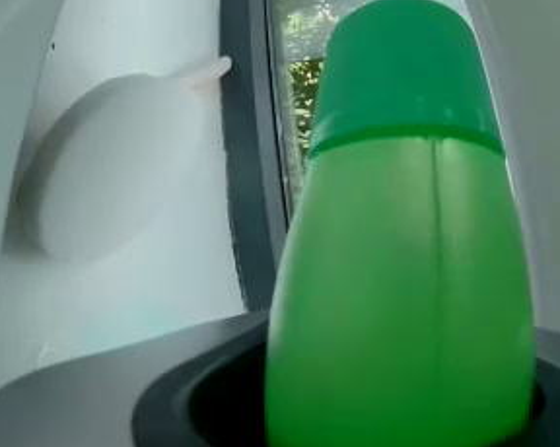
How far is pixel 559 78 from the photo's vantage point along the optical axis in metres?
0.178

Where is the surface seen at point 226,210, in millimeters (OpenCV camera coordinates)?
(-71, -16, 399)

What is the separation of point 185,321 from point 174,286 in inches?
1.55

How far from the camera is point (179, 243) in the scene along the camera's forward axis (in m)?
0.317

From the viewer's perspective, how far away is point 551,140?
0.187m

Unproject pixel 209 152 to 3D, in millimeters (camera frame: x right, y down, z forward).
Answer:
(-91, -86, 371)

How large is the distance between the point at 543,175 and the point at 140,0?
0.431m

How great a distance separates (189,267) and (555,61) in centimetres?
44.3

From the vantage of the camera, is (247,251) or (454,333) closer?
(454,333)

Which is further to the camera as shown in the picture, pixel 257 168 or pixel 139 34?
pixel 257 168

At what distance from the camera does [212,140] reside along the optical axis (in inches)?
14.95

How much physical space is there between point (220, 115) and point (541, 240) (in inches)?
16.02

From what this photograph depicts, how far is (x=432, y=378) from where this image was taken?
52mm

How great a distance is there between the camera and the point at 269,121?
17.34 inches

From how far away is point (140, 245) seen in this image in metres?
0.270

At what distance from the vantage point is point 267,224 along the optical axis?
0.395 metres

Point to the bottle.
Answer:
(401, 276)

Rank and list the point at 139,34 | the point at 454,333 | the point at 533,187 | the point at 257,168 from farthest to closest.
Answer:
the point at 257,168, the point at 139,34, the point at 533,187, the point at 454,333
